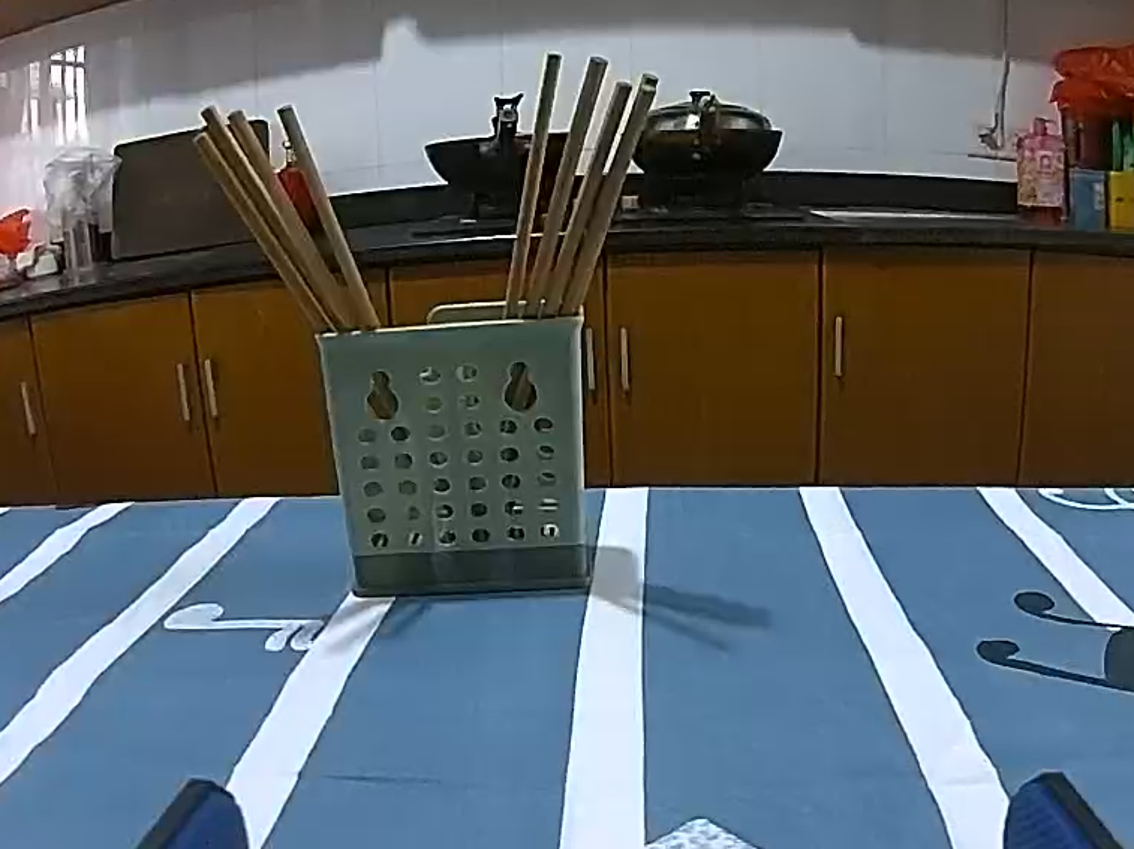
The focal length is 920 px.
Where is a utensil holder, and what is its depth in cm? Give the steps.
Position in the image: (453, 420)
Endpoints: (335, 454), (582, 443)
Size in the image = sqrt((582 - 335)**2 + (454 - 443)**2) = 247 px
Physical size ~ 12.7 cm
Depth = focal length * physical size / size in the image = 920 * 12.7 / 247 = 47.3 cm
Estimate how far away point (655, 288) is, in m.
1.55
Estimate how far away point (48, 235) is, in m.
1.89
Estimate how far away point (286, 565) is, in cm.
52.4
